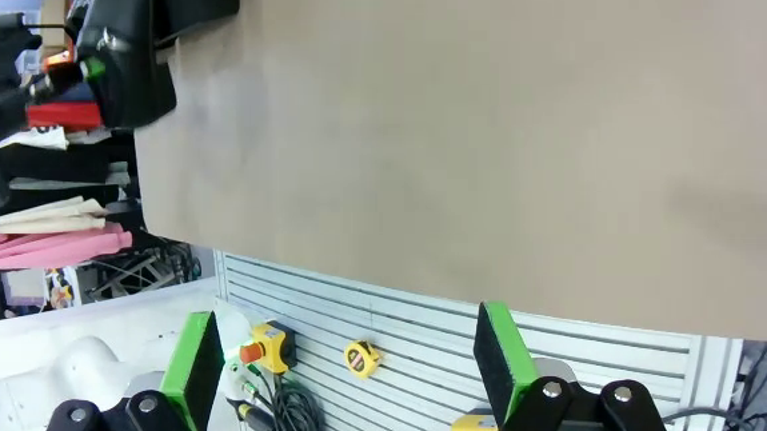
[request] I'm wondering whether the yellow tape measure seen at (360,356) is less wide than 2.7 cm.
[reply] Nope.
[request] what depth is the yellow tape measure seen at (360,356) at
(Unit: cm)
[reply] 74.4
